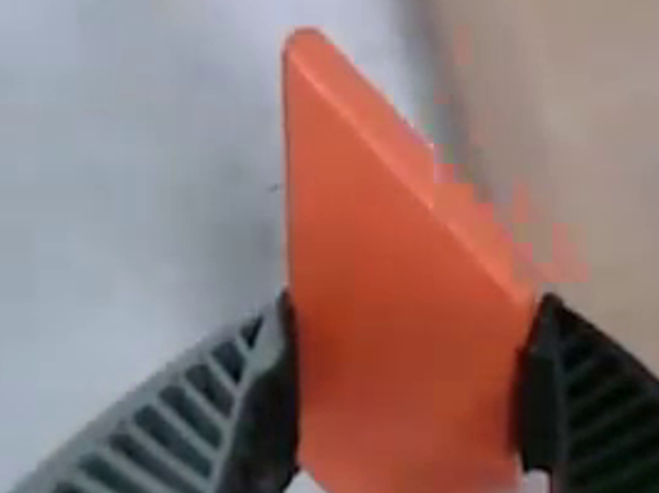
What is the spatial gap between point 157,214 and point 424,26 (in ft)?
0.146

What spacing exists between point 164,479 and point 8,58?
0.066m

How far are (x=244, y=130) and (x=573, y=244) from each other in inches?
1.83

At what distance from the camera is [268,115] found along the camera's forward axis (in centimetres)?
14.4

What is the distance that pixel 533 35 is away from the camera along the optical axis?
0.447 feet

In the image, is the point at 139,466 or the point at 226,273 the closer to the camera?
the point at 139,466

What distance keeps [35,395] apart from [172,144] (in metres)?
0.046

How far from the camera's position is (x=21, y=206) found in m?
0.153

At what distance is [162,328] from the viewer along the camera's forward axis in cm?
16.2

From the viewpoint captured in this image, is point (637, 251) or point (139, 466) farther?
point (637, 251)

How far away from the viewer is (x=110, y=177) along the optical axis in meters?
0.150

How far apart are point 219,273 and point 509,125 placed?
4.5 centimetres

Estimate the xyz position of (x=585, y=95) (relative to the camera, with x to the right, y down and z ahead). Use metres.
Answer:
(0.032, -0.019, 0.140)

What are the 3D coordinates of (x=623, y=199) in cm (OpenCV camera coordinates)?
(3.8, -0.6, 14.7)

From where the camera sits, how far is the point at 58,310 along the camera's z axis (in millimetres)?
161

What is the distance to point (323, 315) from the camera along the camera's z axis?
0.129 meters

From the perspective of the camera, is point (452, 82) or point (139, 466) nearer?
point (139, 466)

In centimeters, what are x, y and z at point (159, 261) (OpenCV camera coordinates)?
(-2.3, 0.2, 15.7)

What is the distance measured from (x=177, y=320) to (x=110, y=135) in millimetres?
29

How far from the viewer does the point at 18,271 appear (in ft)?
0.520

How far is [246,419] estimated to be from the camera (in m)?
0.109
